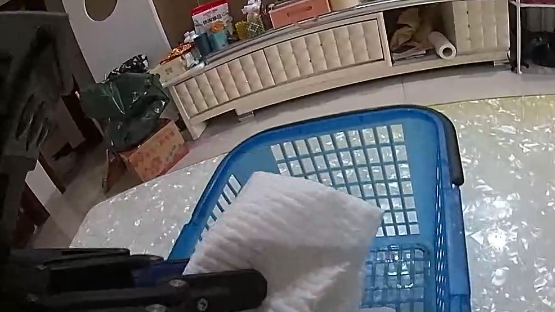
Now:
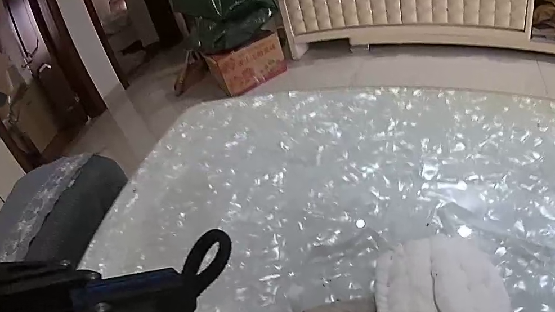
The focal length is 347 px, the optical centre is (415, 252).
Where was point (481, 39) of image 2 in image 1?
[347, 79]
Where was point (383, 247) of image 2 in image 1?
hidden
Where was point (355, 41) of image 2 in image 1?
[241, 111]
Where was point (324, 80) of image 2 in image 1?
[219, 154]
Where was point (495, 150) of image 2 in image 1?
hidden
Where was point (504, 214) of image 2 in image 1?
hidden
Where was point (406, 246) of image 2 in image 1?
hidden
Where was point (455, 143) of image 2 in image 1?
hidden
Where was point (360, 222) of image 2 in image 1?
hidden
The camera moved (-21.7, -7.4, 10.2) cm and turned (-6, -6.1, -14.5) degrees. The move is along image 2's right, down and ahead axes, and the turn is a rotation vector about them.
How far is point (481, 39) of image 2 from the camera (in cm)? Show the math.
Match in image 1: (347, 79)
Lens distortion: too large to triangulate
Estimated depth ≈ 125.5 cm
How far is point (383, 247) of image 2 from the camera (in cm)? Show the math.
Match in image 1: hidden, so can't triangulate
Estimated depth ≈ 27.7 cm
